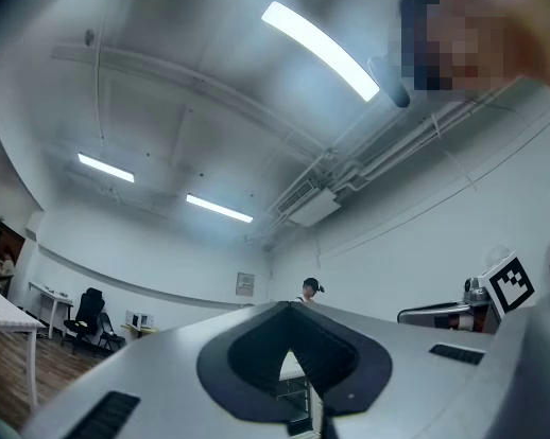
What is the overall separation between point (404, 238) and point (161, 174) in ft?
14.004

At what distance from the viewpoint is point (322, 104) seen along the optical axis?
1.874 metres

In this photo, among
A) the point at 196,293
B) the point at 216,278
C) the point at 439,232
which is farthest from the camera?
the point at 216,278

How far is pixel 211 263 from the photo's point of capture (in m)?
3.712

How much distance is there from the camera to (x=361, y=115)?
1466 mm

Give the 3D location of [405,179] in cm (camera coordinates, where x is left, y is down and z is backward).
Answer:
(-198.8, -63.3, -196.3)

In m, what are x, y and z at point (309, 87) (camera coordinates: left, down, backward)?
(-0.409, -1.731, -1.702)

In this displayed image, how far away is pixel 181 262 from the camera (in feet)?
10.960

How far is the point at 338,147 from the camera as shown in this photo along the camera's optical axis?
7.809 feet

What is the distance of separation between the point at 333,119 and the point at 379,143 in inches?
37.30

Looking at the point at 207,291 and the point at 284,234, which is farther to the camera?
the point at 284,234

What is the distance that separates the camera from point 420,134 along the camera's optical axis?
1.372 meters

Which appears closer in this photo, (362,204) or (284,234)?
(362,204)

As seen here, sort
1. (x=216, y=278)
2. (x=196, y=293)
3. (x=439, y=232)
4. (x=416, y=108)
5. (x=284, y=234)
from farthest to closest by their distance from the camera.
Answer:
(x=284, y=234) > (x=216, y=278) > (x=196, y=293) > (x=416, y=108) > (x=439, y=232)

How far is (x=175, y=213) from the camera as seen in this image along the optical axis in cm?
353.3

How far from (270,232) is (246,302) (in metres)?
1.858

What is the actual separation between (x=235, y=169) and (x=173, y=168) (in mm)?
1156

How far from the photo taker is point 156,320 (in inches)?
101.02

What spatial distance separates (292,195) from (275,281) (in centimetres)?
244.2

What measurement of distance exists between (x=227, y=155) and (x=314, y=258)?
8.293 feet

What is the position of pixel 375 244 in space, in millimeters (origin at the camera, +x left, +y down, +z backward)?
(-1502, 377, -2106)

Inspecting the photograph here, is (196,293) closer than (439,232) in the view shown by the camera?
No

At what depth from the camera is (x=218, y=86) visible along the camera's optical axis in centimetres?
163.6
